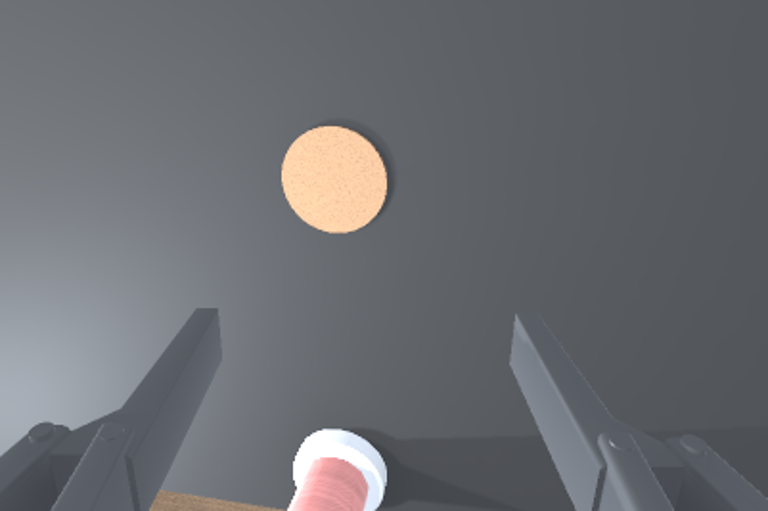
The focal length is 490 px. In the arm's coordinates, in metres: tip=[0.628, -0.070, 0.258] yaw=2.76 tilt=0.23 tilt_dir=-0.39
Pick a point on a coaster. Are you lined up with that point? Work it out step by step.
Coaster: pixel (334, 178)
Spot straight below the gripper: (438, 174)
Offset right in the image ≈ -0.082 m
Offset up in the image ≈ -0.008 m
Image right, in the arm's axes = (cos(yaw), sin(yaw)) = (cos(2.76), sin(2.76)) = (-0.928, 0.372)
Image up, in the arm's axes = (-sin(yaw), cos(yaw)) = (-0.372, -0.928)
Move = offset right · image right + offset up · image up = -0.082 · (-0.928, 0.372) + (-0.008) · (-0.372, -0.928) = (0.079, -0.023) m
New position = tip + move = (0.628, -0.070) + (0.079, -0.023) = (0.707, -0.093) m
Distance to move = √(0.079² + (-0.023)²) = 0.082 m
Lined up (within 0.02 m)? 0.082 ≥ 0.02, so no
